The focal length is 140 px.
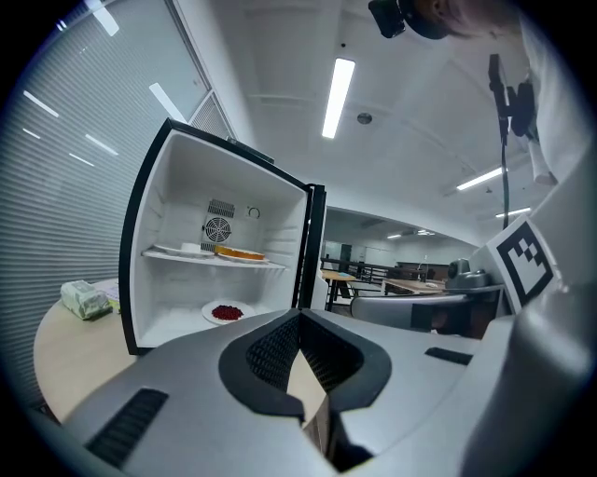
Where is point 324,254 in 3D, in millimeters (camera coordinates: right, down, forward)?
(790, 438, 4319)

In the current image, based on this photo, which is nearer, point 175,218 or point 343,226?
point 175,218

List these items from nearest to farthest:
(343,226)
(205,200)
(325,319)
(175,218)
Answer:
1. (325,319)
2. (175,218)
3. (205,200)
4. (343,226)

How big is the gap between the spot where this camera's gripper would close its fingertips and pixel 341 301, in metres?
3.437

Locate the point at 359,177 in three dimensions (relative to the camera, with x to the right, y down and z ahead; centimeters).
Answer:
(139.6, -145.5, 293.5)

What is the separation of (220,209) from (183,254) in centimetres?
24.2

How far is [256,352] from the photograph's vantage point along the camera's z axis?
60 millimetres

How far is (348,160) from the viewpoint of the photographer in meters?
2.830

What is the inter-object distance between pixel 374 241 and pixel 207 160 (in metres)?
4.849

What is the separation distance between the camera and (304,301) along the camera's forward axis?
0.394 metres

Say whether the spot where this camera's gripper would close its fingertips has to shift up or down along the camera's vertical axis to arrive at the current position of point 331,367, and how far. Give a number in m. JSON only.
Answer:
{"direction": "down", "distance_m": 0.025}

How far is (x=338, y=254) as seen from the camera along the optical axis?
14.215ft

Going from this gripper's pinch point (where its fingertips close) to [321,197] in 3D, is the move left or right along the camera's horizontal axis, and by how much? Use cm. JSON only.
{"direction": "right", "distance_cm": 6.0}

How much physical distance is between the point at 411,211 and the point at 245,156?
13.493 ft

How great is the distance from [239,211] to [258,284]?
0.947 ft

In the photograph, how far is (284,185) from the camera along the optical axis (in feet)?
1.271

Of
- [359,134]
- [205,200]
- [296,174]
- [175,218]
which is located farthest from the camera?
[296,174]

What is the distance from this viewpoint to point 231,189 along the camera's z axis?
0.430 meters

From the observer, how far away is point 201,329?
269 mm

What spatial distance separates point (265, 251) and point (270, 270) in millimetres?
87

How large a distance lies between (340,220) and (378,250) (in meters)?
1.655

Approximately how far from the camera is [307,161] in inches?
113.53

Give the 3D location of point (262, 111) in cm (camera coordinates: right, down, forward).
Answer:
(-61.9, -223.2, 188.7)

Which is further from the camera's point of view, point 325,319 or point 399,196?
point 399,196

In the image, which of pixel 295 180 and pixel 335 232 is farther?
pixel 335 232

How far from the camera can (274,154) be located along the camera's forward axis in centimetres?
280.7

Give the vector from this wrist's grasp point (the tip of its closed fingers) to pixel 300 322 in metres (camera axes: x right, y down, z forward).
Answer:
(-0.006, 0.009, -0.011)
